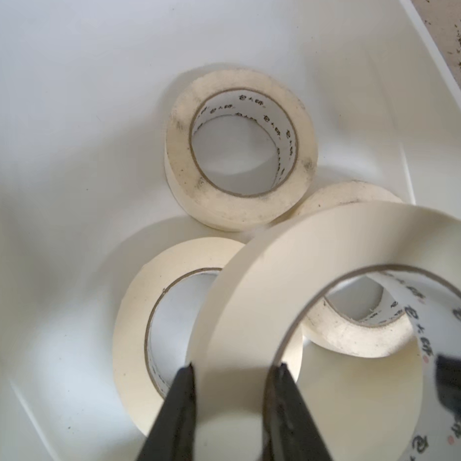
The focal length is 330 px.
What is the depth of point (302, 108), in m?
0.26
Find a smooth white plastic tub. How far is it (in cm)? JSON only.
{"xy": [6, 38], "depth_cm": 25.9}
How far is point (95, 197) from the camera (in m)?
0.24
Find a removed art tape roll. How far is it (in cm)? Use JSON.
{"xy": [237, 91], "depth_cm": 25.3}
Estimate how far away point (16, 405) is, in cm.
17.7
